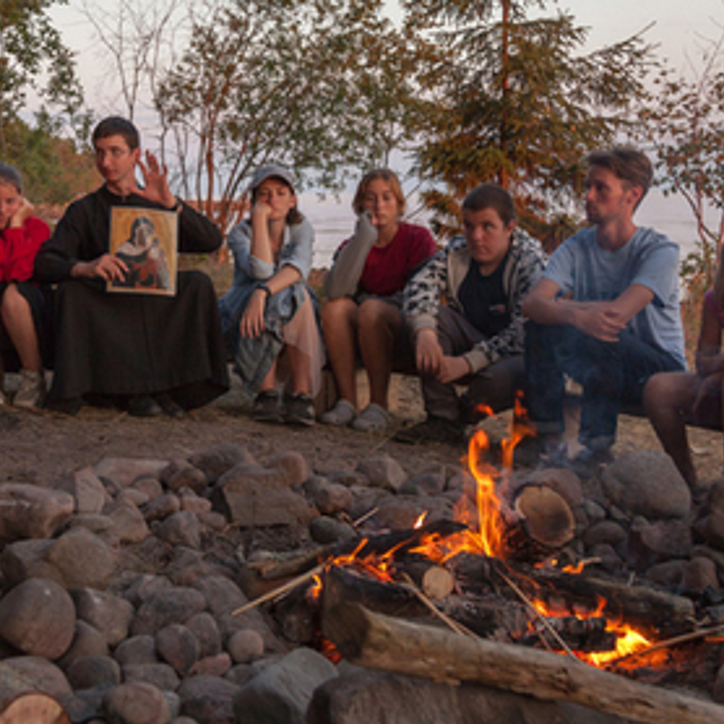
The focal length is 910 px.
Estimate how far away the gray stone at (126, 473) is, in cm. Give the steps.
Endpoints: (93, 466), (167, 465)
True size ≈ 30.4 cm
Size in the image = √((167 − 93)² + (466 − 465)²) = 74 px
Depth = focal length × true size / size in the image = 910 × 30.4 / 74 = 373.8 cm
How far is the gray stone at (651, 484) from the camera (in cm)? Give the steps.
Endpoints: (602, 489), (689, 489)
True size ≈ 33.4 cm
Size in the image = 689 − 602 = 87 px
Depth = focal length × true size / size in the image = 910 × 33.4 / 87 = 349.4 cm
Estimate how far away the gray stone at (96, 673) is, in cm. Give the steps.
Endpoints: (65, 675), (121, 671)
True size ≈ 14.1 cm
Size in the image = √((121 − 65)² + (675 − 671)²) = 56 px
Depth = focal length × true size / size in the image = 910 × 14.1 / 56 = 229.1 cm
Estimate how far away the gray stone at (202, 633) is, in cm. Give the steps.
Endpoints: (196, 613), (216, 654)
True size ≈ 12.4 cm
Size in the image = √((216 − 196)² + (654 − 613)²) = 46 px
Depth = focal length × true size / size in the image = 910 × 12.4 / 46 = 245.3 cm
